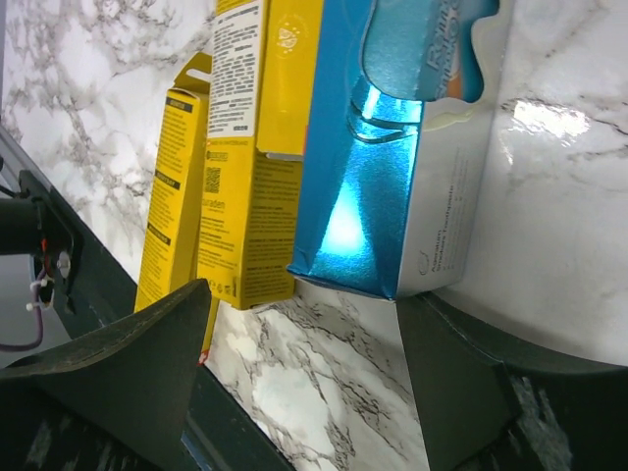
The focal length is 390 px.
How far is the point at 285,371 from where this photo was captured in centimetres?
20.2

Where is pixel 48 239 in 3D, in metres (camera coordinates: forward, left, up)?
(0.417, 0.293, -0.002)

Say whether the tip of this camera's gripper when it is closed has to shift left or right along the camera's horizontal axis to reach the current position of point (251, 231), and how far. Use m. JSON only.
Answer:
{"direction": "left", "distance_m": 0.022}

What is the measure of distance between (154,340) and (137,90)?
25.4cm

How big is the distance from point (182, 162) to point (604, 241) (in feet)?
0.564

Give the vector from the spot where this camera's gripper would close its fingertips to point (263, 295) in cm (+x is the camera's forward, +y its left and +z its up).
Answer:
(2.5, 1.8, -0.7)

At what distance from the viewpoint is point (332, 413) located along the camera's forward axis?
0.183 m

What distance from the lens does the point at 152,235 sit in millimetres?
209

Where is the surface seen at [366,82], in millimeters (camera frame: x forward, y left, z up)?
(106, -14, 43)

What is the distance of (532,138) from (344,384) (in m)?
0.127

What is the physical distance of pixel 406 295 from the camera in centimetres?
11.4

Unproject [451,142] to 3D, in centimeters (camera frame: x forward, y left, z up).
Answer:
(11.3, -4.0, 2.8)

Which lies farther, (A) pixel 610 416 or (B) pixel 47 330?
(B) pixel 47 330

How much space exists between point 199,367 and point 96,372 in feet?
0.638

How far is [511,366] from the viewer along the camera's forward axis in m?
0.065

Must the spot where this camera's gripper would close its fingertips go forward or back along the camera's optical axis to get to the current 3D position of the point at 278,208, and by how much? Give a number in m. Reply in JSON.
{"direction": "forward", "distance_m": 0.022}

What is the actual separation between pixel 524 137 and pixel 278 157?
89 millimetres

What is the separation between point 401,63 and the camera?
0.101 meters

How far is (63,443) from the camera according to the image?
0.066m

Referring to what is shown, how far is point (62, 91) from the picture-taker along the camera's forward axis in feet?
1.298

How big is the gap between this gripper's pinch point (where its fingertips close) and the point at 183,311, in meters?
0.046

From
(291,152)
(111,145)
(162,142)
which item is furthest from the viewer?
(111,145)

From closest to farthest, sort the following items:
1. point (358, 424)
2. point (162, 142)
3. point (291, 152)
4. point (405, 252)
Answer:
point (405, 252) → point (291, 152) → point (358, 424) → point (162, 142)

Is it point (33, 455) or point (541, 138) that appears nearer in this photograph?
point (33, 455)

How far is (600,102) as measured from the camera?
0.368 ft

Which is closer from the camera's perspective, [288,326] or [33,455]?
[33,455]

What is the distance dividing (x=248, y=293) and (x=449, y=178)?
9.7cm
